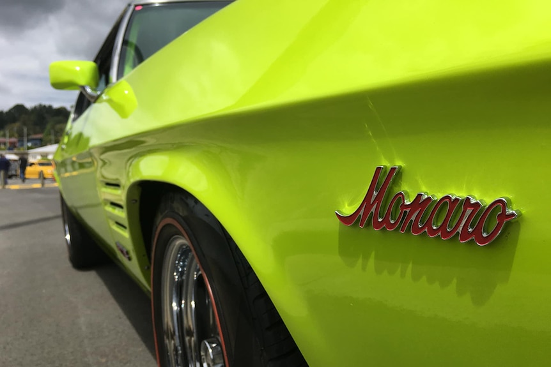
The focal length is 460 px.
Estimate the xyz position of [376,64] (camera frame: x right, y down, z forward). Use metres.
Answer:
(0.16, -0.18, 0.71)

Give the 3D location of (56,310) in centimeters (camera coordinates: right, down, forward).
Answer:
(-144, 84, 300)

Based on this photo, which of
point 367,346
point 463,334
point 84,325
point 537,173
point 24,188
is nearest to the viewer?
point 537,173

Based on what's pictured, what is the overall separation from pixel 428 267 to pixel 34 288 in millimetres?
3584

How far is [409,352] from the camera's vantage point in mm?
722

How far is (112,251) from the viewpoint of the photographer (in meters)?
2.60

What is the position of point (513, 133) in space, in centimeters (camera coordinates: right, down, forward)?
(29, -6, 56)

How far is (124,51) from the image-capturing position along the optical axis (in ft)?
7.71

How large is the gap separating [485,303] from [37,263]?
4.50m

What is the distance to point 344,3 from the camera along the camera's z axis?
82 centimetres

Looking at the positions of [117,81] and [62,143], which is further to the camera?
[62,143]

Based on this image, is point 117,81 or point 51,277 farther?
point 51,277

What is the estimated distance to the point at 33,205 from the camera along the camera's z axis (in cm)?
982

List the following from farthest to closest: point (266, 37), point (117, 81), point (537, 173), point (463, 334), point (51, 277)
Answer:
point (51, 277)
point (117, 81)
point (266, 37)
point (463, 334)
point (537, 173)

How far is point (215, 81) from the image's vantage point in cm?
113

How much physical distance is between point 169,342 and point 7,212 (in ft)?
26.6

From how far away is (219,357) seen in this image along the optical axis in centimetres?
138

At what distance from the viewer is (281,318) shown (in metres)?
1.02

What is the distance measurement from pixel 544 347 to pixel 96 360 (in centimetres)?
222

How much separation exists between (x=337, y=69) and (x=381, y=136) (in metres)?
0.16

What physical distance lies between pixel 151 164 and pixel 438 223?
1.03 m

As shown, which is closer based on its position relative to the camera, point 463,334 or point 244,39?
point 463,334

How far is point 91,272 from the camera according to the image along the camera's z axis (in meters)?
3.93
